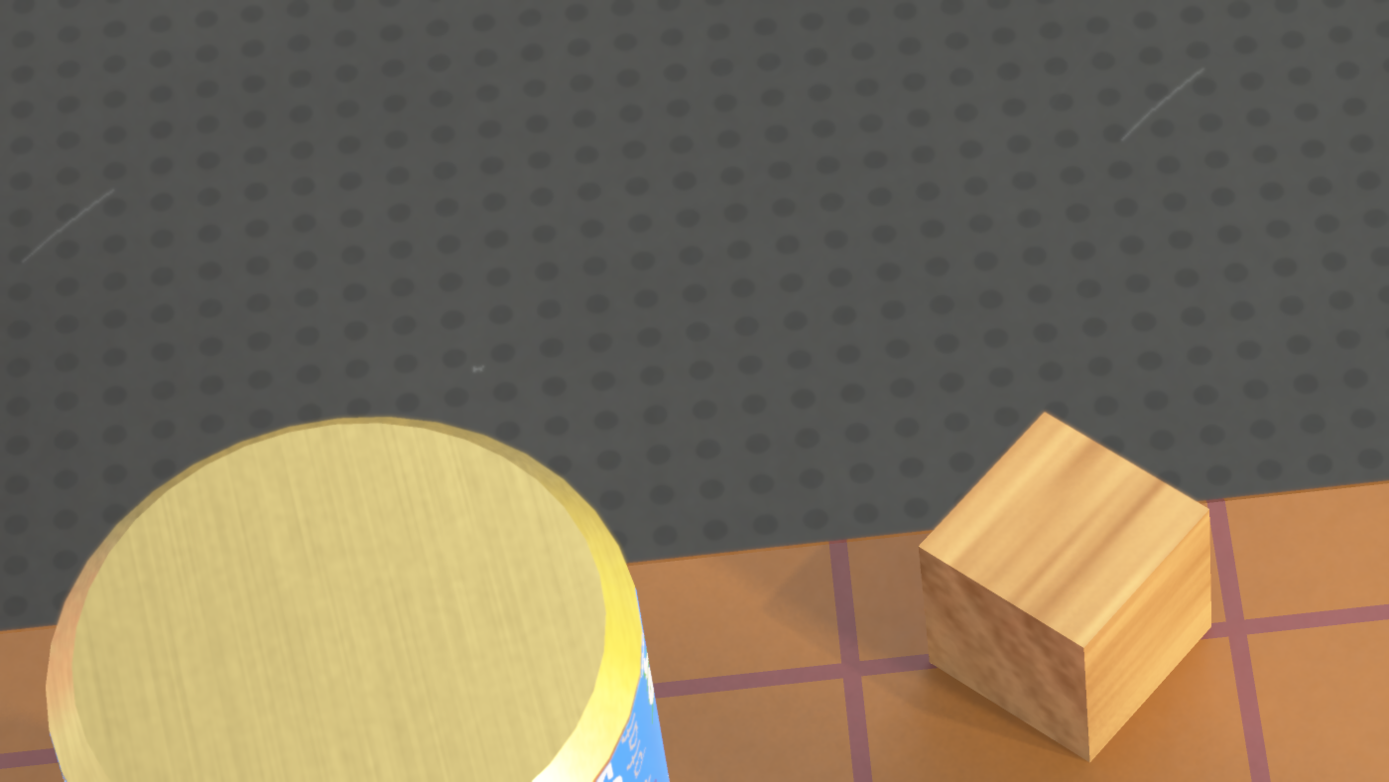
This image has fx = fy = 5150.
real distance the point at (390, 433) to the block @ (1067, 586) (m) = 0.120
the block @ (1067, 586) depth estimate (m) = 0.724
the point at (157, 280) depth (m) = 1.640
